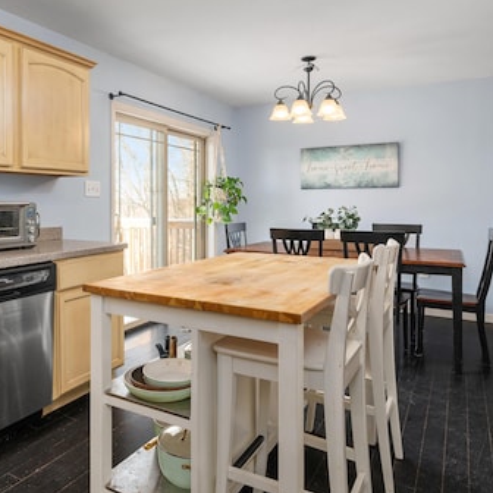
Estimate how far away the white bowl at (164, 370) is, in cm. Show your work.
Edges: (142, 371), (191, 371)
Real size: about 18.8 cm
Size in the image = 191 - 142 = 49 px
Focal length: about 460 px
Distance = focal length * real size / size in the image = 460 * 18.8 / 49 = 176.5 cm
